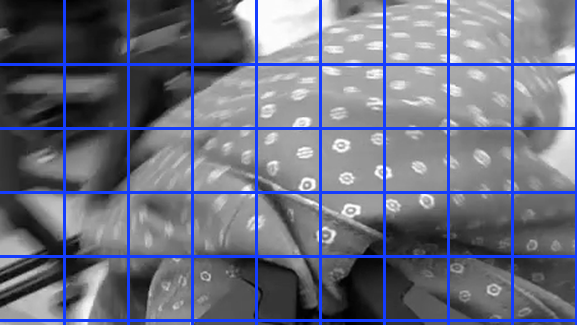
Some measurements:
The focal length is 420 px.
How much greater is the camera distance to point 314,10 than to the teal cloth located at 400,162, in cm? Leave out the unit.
185.0
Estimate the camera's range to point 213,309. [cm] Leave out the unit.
6.3
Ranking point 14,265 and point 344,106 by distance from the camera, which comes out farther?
point 14,265
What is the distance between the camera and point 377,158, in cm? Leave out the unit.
8.6
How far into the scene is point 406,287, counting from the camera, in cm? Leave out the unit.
7.3
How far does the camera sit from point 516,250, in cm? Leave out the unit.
9.2
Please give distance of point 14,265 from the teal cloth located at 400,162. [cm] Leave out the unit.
83.1
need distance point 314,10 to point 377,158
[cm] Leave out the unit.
198.0
